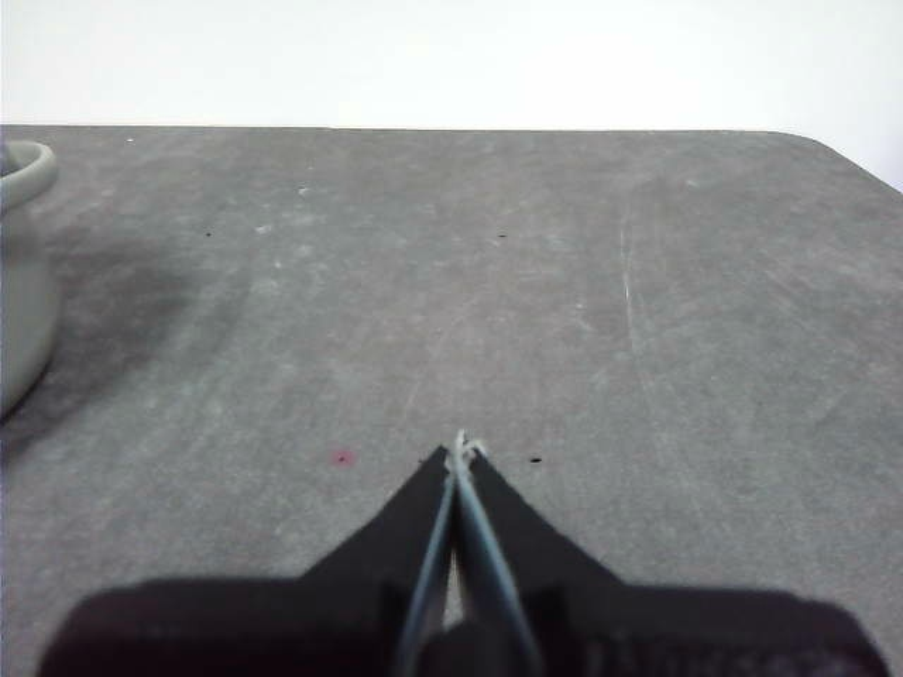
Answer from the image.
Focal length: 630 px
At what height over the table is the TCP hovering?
roughly 11.4 cm

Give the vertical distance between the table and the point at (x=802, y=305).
roughly 0.0 cm

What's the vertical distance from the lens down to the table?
roughly 21.1 cm

